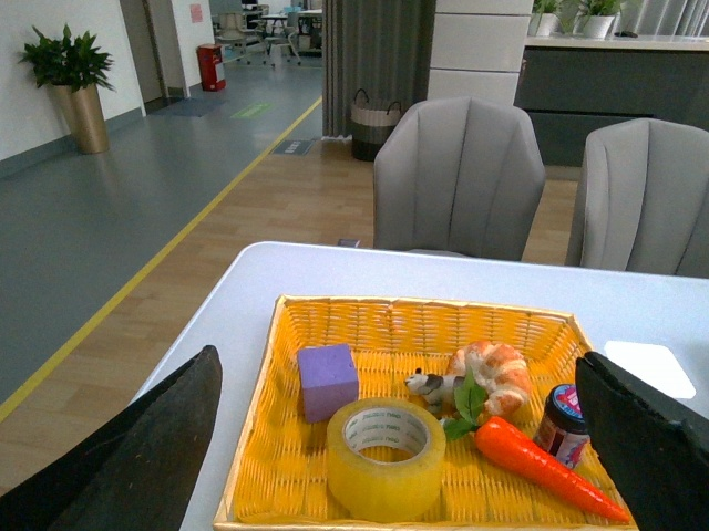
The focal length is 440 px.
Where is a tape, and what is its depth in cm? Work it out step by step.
Position in the image: (380, 491)
Edge pixels: (327, 460), (442, 460)
Apparent size = 442 - 327 = 115 px
Real size ≈ 10.1 cm
Depth = focal length · real size / apparent size = 440 · 10.1 / 115 = 38.6 cm
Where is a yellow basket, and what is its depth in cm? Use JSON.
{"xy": [394, 336], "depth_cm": 58.1}
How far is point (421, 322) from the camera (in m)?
0.57
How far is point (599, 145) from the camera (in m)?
0.97
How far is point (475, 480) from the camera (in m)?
0.43
